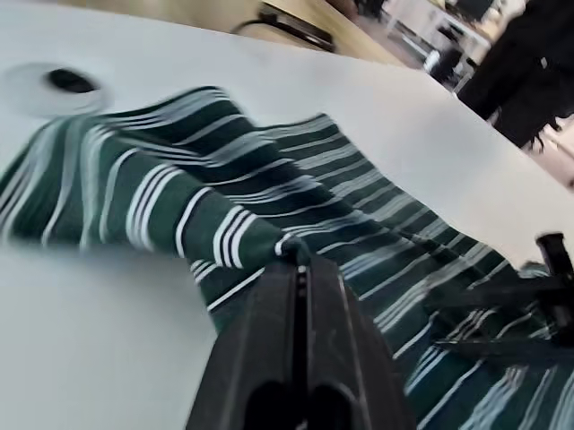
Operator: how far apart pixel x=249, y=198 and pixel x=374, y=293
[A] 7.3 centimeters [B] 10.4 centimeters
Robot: B
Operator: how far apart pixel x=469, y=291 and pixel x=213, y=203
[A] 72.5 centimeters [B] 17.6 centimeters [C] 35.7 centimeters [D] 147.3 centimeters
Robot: B
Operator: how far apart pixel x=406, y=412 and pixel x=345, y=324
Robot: 1.9 centimeters.
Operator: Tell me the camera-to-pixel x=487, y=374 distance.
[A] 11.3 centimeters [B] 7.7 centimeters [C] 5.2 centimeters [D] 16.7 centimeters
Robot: D
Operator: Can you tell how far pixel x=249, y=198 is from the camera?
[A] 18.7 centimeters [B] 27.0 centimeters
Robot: A
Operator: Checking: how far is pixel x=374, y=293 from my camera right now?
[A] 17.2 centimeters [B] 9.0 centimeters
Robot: A
